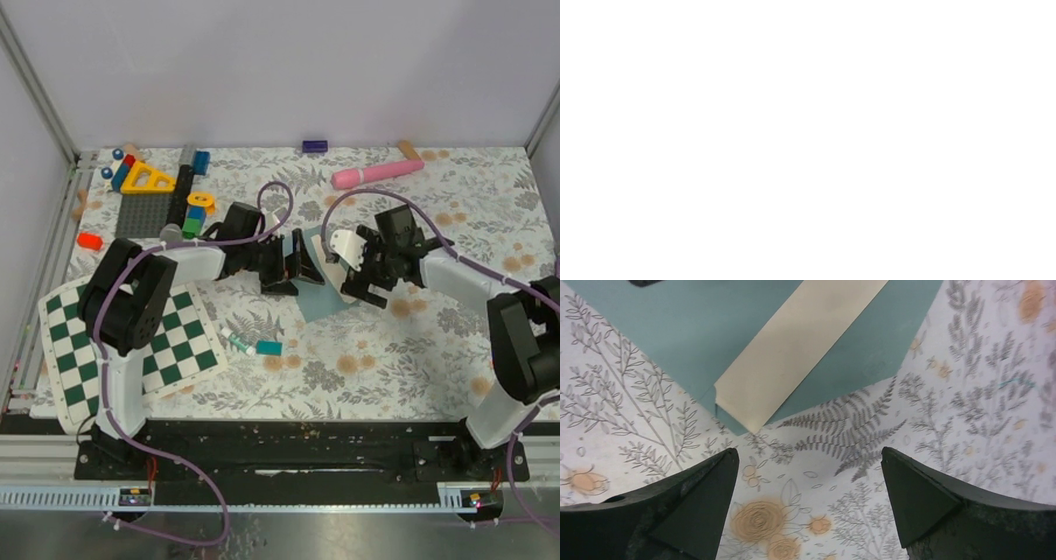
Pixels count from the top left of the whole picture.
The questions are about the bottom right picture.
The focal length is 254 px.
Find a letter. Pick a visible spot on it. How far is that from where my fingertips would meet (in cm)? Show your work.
Where the fingertips would meet: pixel (809, 453), depth ≈ 14.9 cm
Letter: pixel (794, 350), depth ≈ 17.1 cm
Ahead = object depth − fingertip depth = 17.1 − 14.9 = 2.2 cm
Right of the fingertips ≈ -1.0 cm
Down from the fingertips ≈ -6.7 cm
Distance = √(ahead² + right² + down²) = √(2.2² + (-1.0)² + (-6.7)²) = 7.1 cm
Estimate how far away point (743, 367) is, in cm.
16.4
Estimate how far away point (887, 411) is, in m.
0.21
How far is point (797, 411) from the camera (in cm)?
18.6
